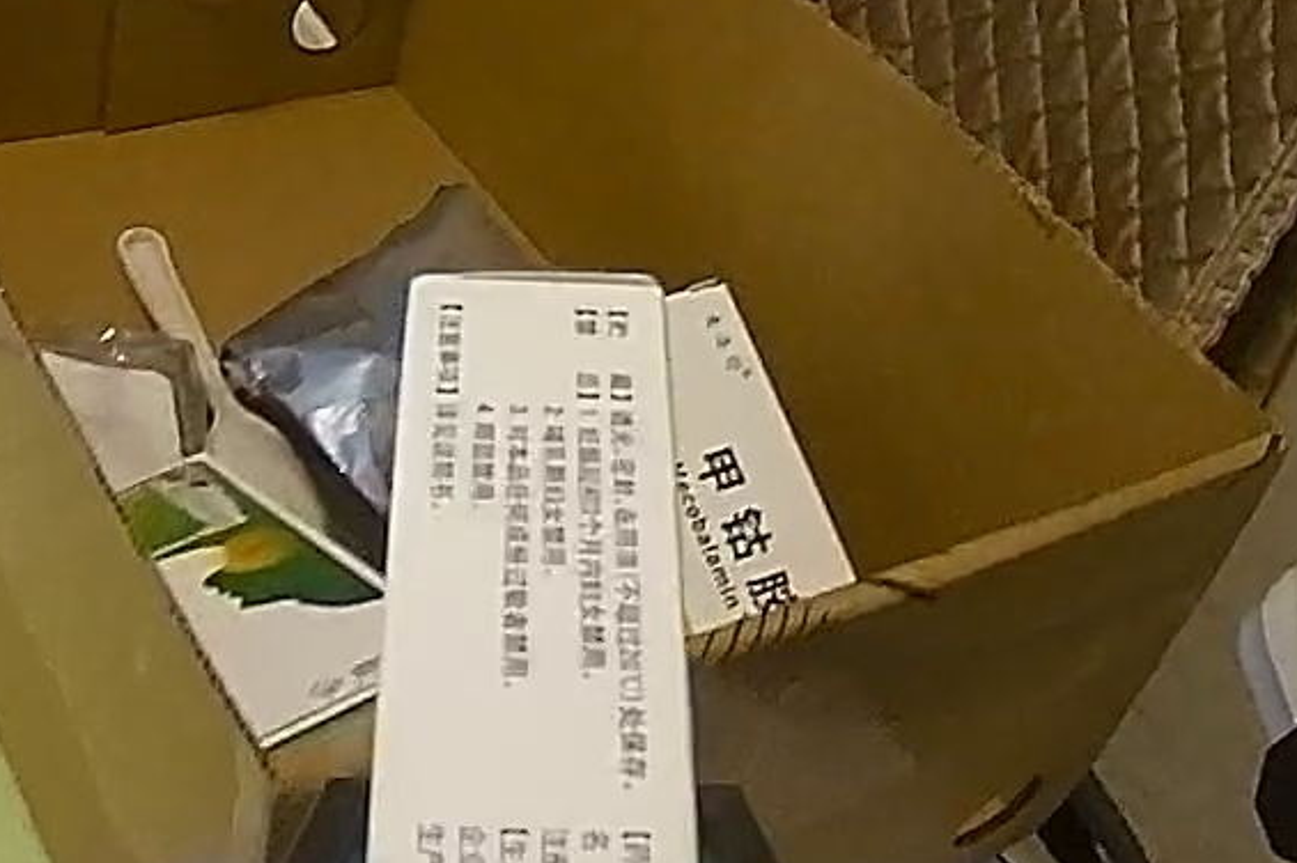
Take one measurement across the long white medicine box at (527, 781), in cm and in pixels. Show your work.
Real span ≈ 2.5 cm
Endpoints: (373, 781), (694, 781)
Span in pixels = 694 - 373 = 321 px
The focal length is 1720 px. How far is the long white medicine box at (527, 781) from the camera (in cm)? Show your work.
Depth = focal length * real span / span in pixels = 1720 * 2.5 / 321 = 13.4 cm
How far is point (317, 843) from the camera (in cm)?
12.9
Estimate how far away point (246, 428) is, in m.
0.413
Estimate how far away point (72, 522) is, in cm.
24.7
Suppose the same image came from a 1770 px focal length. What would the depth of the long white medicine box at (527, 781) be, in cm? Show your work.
Depth = focal length * real span / span in pixels = 1770 * 2.5 / 321 = 13.8 cm
